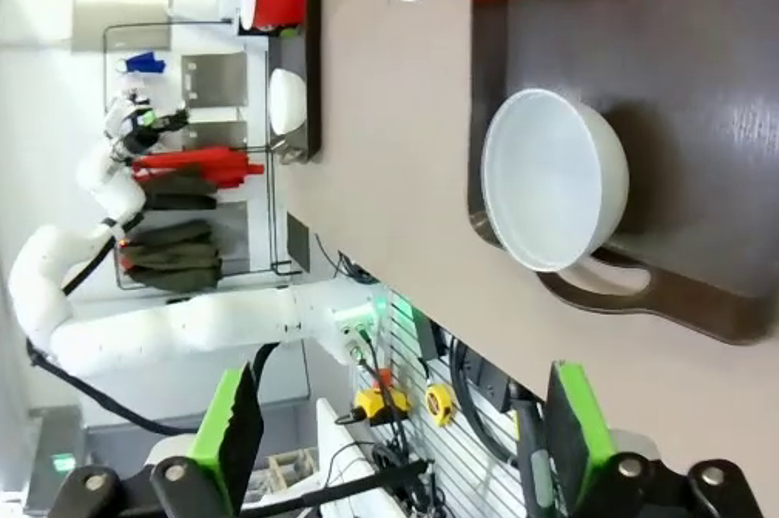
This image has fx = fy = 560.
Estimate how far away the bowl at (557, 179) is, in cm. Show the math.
Actual size: about 11.2 cm
Edges: (554, 93), (554, 272)
Size in pixels = 272 - 93 = 179 px
Depth = focal length * actual size / size in pixels = 560 * 11.2 / 179 = 35.0 cm
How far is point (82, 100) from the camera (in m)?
3.47
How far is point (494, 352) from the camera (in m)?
0.50
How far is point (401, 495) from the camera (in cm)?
107.3
